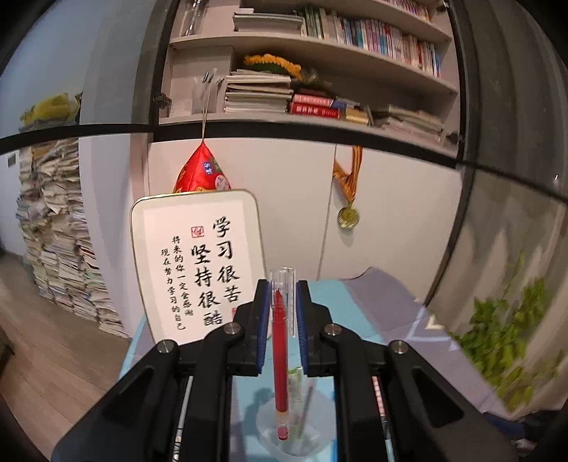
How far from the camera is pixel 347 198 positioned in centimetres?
57.4

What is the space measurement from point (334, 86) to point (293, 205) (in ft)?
1.676

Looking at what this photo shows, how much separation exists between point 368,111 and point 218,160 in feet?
1.870

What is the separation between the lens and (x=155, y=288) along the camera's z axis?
0.257 meters

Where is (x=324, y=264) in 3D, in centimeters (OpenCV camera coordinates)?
(12.4, 10.3, 67.4)

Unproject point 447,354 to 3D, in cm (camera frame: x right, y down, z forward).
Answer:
(29.8, 22.5, 26.8)

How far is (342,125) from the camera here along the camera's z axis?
530mm

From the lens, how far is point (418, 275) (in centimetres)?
74.0

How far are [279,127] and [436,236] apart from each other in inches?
26.38

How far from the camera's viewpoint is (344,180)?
1.858 ft

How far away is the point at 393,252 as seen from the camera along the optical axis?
26.80 inches

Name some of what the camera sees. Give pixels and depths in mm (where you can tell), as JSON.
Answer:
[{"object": "translucent cup", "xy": [295, 437]}, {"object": "red pen", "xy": [279, 355], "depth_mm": 113}]

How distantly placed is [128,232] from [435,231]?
101.7 centimetres

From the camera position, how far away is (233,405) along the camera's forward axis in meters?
0.210

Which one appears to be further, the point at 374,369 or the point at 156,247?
the point at 156,247

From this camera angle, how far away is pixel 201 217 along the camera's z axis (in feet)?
0.959

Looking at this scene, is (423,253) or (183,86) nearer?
(183,86)

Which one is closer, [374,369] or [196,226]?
[374,369]
